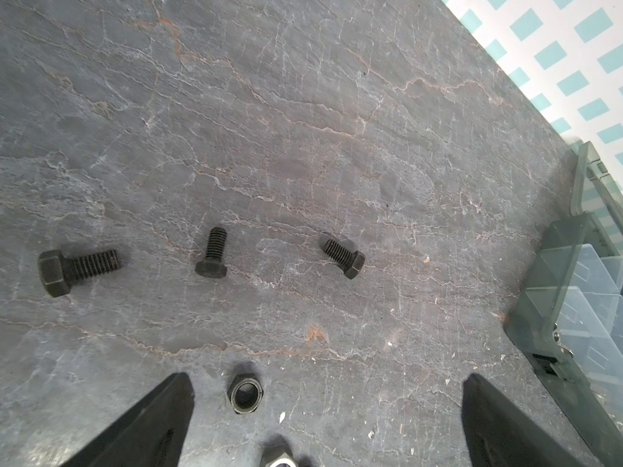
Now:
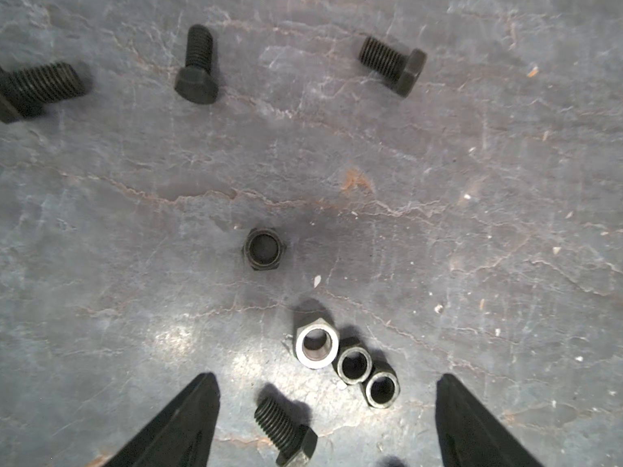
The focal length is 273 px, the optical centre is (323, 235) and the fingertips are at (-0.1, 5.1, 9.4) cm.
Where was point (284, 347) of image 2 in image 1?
out of view
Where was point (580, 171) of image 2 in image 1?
[457, 324]
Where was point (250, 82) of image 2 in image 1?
[247, 262]
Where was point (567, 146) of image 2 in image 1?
[448, 307]
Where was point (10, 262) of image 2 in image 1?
[9, 417]
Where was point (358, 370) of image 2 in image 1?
out of view
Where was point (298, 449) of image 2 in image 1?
out of view
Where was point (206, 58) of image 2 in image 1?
[222, 250]
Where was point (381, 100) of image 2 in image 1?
[335, 276]
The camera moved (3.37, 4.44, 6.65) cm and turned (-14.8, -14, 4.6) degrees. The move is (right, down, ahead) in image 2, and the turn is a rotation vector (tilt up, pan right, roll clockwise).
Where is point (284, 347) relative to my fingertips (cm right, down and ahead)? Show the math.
In image 1: out of view, so can't triangulate
Depth by eye ~ 15.6 cm
Right of the camera ~ -2.2 cm
Down from the camera ~ 6.0 cm
Offset = (right, down, depth) - fingertips = (-2.2, 6.0, 15.6) - (-0.1, 5.1, 9.4) = (-2.1, 0.9, 6.2) cm
If I closed now, would that point be between the fingertips? no
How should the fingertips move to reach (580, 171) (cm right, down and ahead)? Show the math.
In image 1: (457, 324)
Lens distortion: small, but non-square pixels can throw off triangulation
Depth by eye ~ 18.9 cm
Right of the camera ~ 17.8 cm
Down from the camera ~ -4.1 cm
Offset = (right, down, depth) - fingertips = (17.8, -4.1, 18.9) - (-0.1, 5.1, 9.4) = (17.9, -9.2, 9.5) cm
If I closed now, would that point be between the fingertips? no
